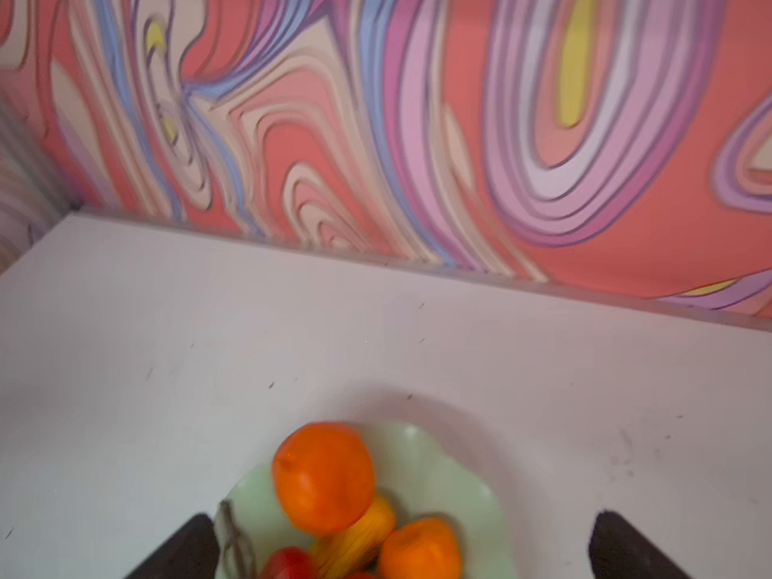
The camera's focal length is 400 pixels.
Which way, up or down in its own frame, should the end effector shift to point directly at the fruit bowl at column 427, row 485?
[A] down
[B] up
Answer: [A] down
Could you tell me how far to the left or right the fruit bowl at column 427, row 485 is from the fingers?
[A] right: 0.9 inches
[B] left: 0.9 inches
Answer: [A] right: 0.9 inches
